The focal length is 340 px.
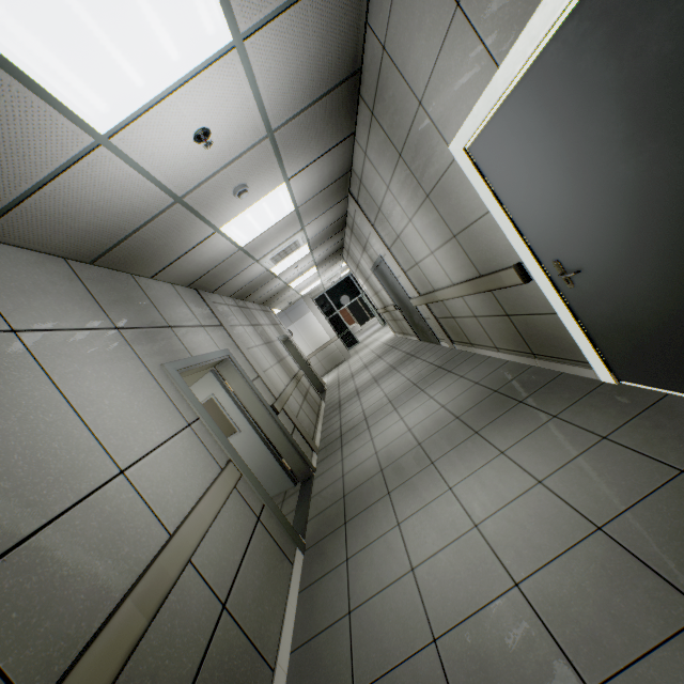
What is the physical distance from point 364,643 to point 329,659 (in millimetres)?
252

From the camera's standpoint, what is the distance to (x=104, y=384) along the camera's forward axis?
2307 millimetres

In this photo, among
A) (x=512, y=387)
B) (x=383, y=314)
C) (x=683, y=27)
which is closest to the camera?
(x=683, y=27)

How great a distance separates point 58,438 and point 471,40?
3.05 meters

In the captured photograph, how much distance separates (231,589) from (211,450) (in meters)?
1.09

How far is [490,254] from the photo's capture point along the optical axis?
309 cm

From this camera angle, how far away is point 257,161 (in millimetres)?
3281

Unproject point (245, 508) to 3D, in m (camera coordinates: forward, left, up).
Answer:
(2.87, 0.81, -1.39)

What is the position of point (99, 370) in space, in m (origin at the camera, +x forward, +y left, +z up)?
(2.35, 1.67, -0.19)

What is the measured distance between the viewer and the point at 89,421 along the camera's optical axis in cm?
200

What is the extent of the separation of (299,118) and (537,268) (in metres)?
2.42

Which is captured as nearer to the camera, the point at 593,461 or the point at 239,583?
the point at 593,461

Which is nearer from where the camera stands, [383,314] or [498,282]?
[498,282]

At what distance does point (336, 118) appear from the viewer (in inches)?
137

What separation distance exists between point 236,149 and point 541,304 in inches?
114

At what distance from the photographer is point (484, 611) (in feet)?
5.57

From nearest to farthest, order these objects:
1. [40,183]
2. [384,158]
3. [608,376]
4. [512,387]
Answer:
1. [40,183]
2. [608,376]
3. [512,387]
4. [384,158]

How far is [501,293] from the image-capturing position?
334cm

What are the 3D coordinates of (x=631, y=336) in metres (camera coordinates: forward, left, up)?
(2.16, -1.82, 0.04)

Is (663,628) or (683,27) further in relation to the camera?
(663,628)

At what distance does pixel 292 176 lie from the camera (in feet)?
13.3

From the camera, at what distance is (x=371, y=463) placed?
4039mm

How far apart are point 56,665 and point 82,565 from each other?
35 centimetres
